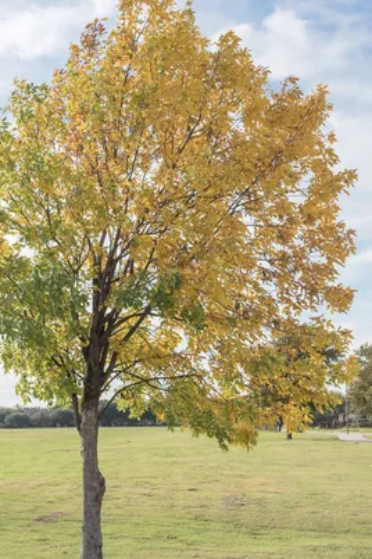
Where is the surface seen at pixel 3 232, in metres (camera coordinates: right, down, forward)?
(-3.25, -0.84, 11.97)

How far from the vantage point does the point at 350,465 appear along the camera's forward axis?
123 feet

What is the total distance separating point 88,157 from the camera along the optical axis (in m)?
12.0

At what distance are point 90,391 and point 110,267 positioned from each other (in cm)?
236

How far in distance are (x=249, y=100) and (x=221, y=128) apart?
2.38ft

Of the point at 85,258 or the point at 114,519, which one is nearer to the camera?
the point at 85,258

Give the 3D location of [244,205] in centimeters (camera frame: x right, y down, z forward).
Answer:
(105, -132, 1198)

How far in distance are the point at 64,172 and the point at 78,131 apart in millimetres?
1529

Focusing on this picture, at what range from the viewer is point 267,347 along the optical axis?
38.8 ft

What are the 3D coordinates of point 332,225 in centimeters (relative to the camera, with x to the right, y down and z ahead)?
(265, -98, 1219)

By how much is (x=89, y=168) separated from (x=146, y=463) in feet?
92.8

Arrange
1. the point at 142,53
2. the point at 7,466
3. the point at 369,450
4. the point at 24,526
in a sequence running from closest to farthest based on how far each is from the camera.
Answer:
the point at 142,53
the point at 24,526
the point at 7,466
the point at 369,450

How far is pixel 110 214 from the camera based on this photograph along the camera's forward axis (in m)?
11.0

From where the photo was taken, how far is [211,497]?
25.4m

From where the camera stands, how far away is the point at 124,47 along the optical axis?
477 inches

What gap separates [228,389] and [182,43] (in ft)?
20.4

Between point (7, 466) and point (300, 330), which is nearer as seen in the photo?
point (300, 330)

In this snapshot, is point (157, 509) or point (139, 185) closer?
point (139, 185)

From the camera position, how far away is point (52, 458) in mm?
41541

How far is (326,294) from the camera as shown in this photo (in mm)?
11999

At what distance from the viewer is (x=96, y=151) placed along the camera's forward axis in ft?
39.3

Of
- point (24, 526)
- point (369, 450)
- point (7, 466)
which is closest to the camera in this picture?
point (24, 526)

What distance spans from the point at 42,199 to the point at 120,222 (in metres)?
1.60
